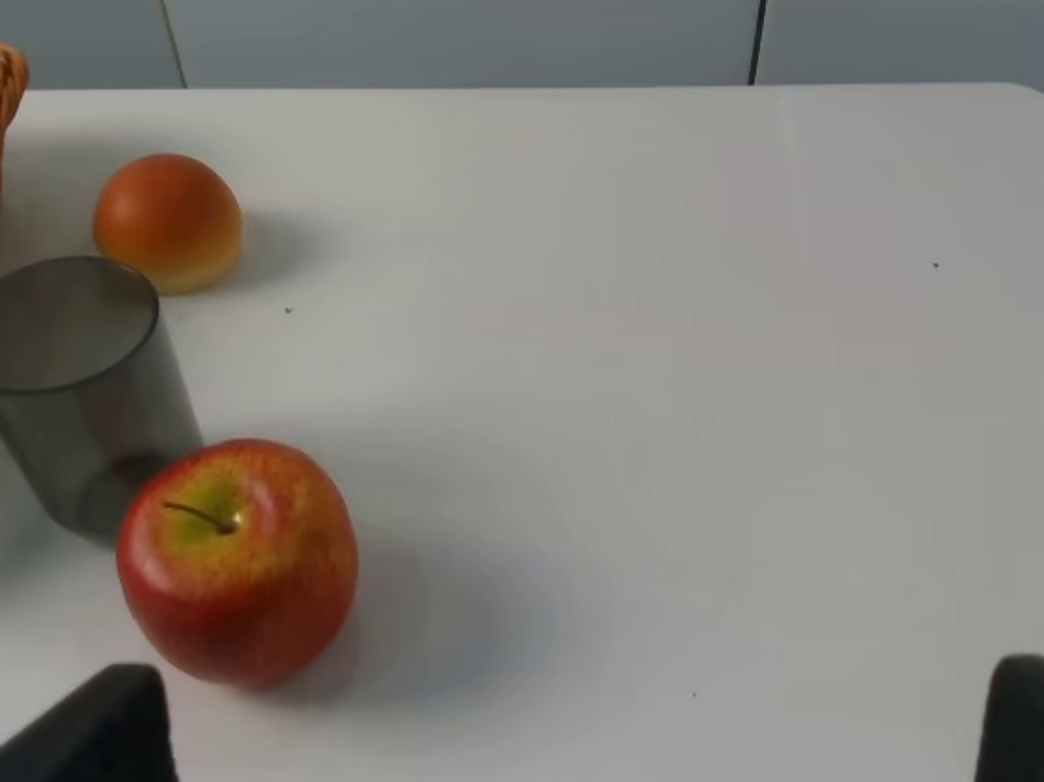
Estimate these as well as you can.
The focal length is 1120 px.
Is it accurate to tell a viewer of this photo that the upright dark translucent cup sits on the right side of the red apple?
no
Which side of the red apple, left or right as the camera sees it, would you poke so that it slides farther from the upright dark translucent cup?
left
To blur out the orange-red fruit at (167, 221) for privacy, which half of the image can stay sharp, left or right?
right
